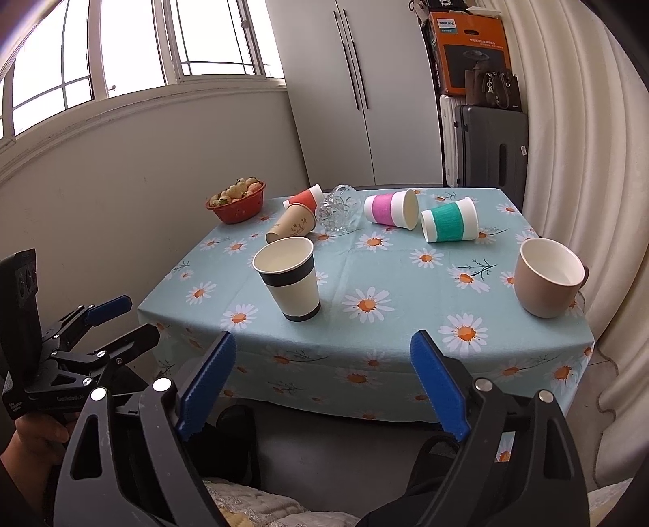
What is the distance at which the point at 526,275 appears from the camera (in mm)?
215

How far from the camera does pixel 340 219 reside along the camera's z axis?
0.486m

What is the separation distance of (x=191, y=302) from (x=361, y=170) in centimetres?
159.2

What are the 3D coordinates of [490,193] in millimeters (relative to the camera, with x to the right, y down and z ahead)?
(437, -198, 515)

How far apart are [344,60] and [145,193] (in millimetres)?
1444

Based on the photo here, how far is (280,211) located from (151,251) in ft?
1.609

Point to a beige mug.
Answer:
(546, 277)

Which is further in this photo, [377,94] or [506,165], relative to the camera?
[377,94]

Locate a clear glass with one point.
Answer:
[338,208]

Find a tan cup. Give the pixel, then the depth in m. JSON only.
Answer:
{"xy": [292, 226], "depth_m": 0.456}

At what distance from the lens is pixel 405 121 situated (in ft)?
4.503

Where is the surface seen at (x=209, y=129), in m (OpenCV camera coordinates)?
(-0.500, -0.625, 0.902)

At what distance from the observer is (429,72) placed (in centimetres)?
109.5

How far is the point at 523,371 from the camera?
0.699ft

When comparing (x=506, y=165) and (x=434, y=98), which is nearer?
(x=506, y=165)

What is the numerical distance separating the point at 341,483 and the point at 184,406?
587 mm

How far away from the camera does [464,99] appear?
97.4 cm

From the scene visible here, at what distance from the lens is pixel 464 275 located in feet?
1.054

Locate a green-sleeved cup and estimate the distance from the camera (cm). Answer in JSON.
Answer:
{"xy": [450, 221], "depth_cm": 35.6}

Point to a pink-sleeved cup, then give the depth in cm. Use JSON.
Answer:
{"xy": [390, 210], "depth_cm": 43.1}

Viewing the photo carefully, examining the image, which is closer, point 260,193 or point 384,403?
point 384,403

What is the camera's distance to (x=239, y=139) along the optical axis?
3.637 ft
